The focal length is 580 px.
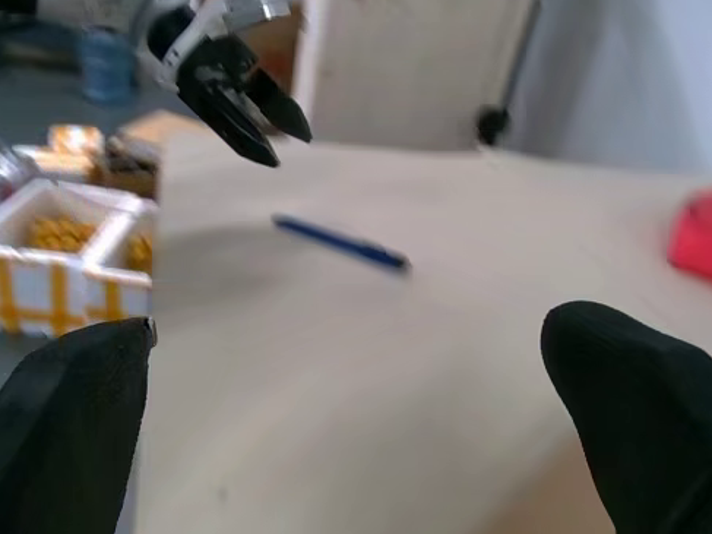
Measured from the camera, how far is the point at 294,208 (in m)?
0.510

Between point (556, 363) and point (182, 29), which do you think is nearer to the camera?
point (556, 363)

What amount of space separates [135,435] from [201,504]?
0.161 meters

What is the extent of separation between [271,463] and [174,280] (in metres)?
0.165

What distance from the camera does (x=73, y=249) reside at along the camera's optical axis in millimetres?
1326

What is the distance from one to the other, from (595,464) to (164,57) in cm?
40.8

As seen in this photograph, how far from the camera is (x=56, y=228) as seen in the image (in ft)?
4.549

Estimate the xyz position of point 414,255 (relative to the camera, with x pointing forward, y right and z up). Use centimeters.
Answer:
(47.9, 4.8, 1.0)

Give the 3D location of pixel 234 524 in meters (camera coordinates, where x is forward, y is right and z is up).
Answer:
(0.229, -0.049, -0.105)

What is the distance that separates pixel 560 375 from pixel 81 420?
75 millimetres

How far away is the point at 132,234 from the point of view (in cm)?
137.0

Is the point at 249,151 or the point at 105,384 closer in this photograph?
the point at 105,384

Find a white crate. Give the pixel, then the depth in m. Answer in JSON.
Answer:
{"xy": [53, 255], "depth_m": 1.220}

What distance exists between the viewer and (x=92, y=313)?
1239 millimetres

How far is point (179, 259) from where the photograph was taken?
0.399 metres

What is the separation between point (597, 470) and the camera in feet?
0.288

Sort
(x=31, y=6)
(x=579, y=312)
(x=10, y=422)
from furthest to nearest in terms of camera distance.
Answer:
1. (x=31, y=6)
2. (x=579, y=312)
3. (x=10, y=422)

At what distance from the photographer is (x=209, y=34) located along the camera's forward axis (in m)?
0.409
